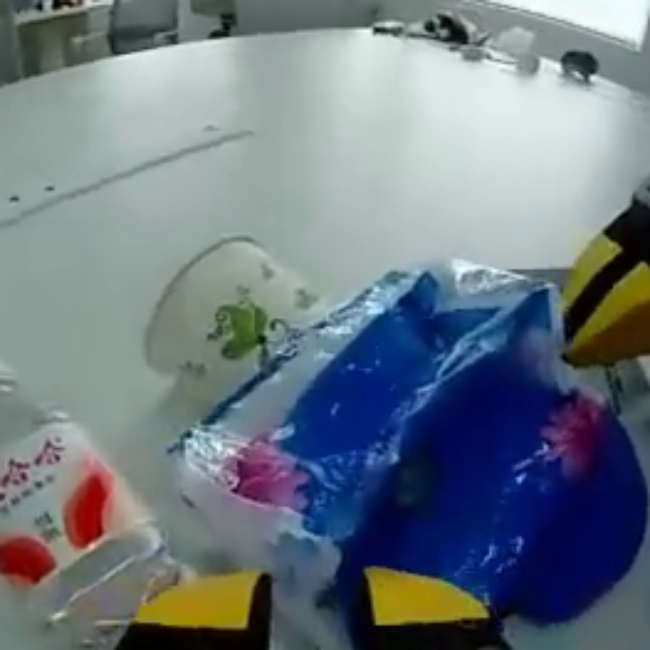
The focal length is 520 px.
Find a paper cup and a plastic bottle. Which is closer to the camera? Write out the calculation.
Paper cup: pixel (228, 310), depth ≈ 20.0 cm
Plastic bottle: pixel (67, 532), depth ≈ 12.2 cm
Depths: 12.2 < 20.0
Closer: plastic bottle
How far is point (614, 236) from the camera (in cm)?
18.4
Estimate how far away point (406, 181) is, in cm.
44.7
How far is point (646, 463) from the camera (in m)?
0.18
